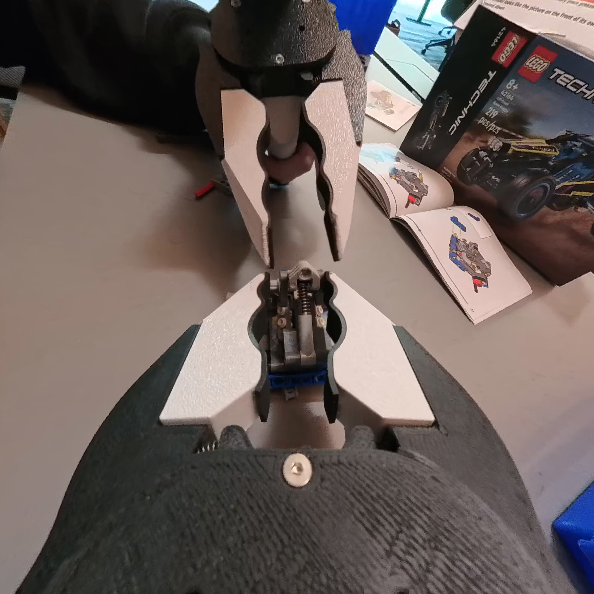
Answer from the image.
Q: distance camera the grey-and-blue brick model at 297,324
Give it in mm.
A: 141 mm
Q: which one closer to camera, the spot at pixel 483,49 or the spot at pixel 352,71?
A: the spot at pixel 352,71
Q: Along the viewing direction, how far away is the spot at pixel 168,231? Give it in mm.
A: 199 mm
Q: What's the distance from my viewpoint to the spot at pixel 316,407? Give it in mm.
A: 158 mm
Q: whether the spot at pixel 469,91 is farther from the viewer than the spot at pixel 281,551
Reply YES or NO.
A: YES
Q: Depth estimate for the spot at pixel 426,208, please. Give it in mm.
A: 288 mm
